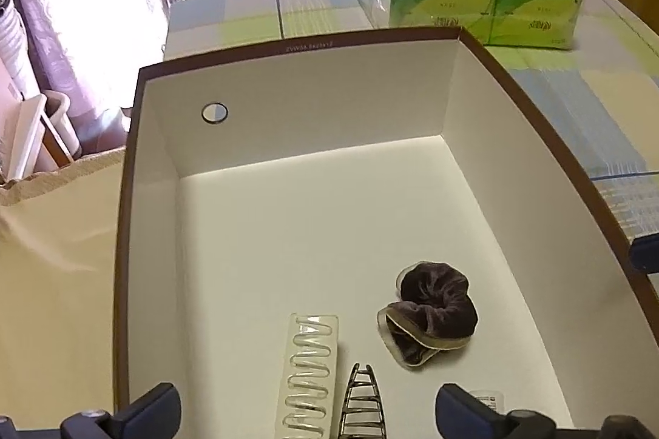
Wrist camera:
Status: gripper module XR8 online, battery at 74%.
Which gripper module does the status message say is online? The gripper module online is XR8.
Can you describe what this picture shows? An open white box with a brown rim sits on a checked cloth, holding a dark scrunchie and a couple of hair clips, with gripper fingers at the bottom edge.
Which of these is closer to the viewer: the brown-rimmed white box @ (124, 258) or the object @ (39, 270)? The brown-rimmed white box.
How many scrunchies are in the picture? Just one.
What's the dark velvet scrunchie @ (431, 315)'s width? 6.3cm.
